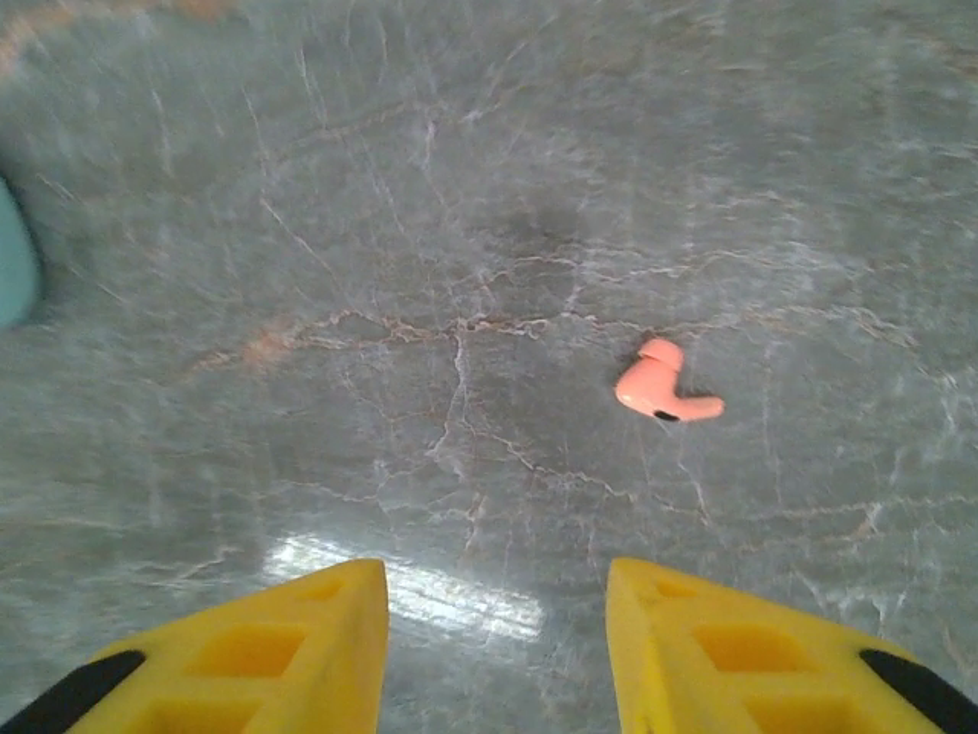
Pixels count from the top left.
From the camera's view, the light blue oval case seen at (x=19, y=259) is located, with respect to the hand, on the left.
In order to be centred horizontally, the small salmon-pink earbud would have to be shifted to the left.
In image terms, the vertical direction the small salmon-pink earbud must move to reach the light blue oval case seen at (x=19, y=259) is up.
